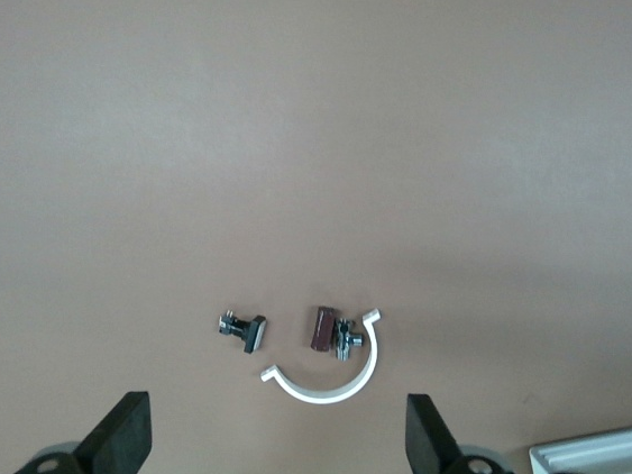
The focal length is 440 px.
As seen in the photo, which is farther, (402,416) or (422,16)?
(402,416)

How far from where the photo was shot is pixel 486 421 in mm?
659

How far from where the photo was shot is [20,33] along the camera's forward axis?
597 millimetres

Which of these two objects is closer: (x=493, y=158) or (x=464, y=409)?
(x=493, y=158)

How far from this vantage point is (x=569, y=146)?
0.610 m

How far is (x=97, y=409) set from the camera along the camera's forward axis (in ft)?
2.164

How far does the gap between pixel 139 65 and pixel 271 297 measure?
1.221ft

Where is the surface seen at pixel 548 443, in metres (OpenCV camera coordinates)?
(0.358, 0.318, 0.661)

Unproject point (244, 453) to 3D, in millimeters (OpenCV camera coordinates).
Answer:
(-113, 340, 667)

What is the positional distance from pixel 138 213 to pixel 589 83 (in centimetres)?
65.1

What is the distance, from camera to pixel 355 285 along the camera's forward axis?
635 millimetres

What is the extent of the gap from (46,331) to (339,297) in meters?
0.451

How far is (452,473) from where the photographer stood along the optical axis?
0.103m

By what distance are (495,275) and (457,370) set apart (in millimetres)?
152

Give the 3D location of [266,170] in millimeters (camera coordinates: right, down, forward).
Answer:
(-70, -94, 617)

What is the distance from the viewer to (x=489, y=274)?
632 millimetres

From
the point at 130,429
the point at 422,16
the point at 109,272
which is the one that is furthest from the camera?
the point at 109,272

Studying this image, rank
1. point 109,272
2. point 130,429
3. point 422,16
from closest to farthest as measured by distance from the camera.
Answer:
point 130,429 → point 422,16 → point 109,272

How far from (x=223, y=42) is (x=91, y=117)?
215 millimetres

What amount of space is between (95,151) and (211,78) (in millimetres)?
196

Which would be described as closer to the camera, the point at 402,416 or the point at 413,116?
the point at 413,116

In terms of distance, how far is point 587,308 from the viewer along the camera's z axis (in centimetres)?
63.7

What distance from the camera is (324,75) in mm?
601
